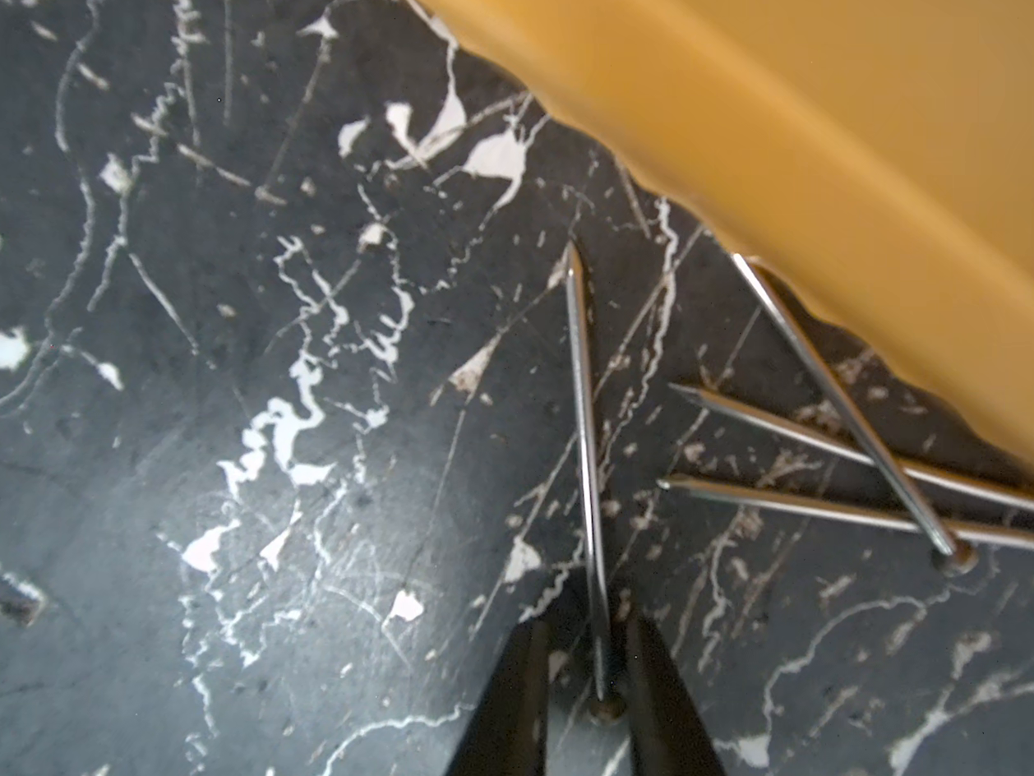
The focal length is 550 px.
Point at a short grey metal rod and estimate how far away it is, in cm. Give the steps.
Location: (958, 557)
Endpoints: (732, 257), (966, 567)
Size in pixels = sqrt((966 - 732)^2 + (567 - 257)^2) = 388 px
Actual size ≈ 6.2 cm
Depth = focal length * actual size / size in pixels = 550 * 6.2 / 388 = 8.8 cm
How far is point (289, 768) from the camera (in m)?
0.101
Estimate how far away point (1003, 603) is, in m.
0.099
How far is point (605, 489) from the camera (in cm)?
9.7
